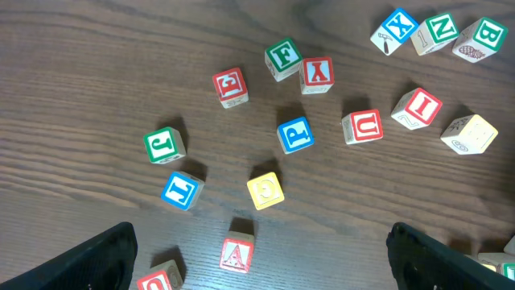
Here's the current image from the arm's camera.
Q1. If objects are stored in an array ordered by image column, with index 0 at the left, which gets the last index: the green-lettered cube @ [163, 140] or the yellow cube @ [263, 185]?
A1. The yellow cube.

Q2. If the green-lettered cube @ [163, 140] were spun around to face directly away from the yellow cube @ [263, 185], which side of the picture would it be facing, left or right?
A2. Left.

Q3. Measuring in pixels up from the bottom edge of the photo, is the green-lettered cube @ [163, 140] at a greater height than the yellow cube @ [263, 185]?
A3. Yes.

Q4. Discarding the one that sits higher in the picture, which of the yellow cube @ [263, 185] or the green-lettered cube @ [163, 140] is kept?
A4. The yellow cube.

